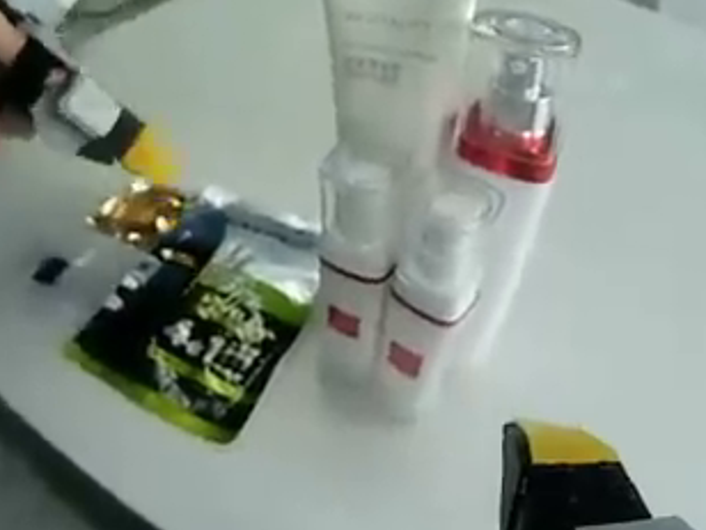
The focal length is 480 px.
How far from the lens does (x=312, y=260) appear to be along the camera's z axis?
29.7cm

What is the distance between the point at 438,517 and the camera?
194mm

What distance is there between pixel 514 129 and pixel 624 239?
0.222 metres

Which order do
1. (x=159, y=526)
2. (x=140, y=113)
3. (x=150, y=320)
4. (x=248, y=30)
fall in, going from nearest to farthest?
(x=159, y=526) < (x=150, y=320) < (x=140, y=113) < (x=248, y=30)

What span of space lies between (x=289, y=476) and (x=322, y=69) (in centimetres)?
43.0

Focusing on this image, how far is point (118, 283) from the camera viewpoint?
10.91 inches

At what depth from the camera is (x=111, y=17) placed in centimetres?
293.1

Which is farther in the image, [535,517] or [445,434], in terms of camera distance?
[445,434]

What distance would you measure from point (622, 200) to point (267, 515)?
13.45 inches

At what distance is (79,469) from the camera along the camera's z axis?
0.194 meters

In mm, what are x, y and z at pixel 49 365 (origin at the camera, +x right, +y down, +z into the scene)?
(-166, 61, 230)

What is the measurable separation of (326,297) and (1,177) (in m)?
0.358

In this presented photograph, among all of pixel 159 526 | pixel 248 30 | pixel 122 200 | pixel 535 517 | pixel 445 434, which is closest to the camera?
pixel 535 517

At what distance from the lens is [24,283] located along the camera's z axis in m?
0.271

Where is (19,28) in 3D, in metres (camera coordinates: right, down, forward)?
(-0.157, -0.117, 0.175)

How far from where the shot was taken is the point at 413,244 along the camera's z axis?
0.160 m

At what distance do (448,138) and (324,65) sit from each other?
1.270 ft

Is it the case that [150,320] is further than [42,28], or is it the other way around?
[150,320]

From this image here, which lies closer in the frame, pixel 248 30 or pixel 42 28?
pixel 42 28

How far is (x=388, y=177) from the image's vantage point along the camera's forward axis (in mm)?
162

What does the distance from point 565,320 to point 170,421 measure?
0.740 feet

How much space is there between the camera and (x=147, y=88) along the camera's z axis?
478mm

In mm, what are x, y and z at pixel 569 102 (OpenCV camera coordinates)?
(246, -164, 473)
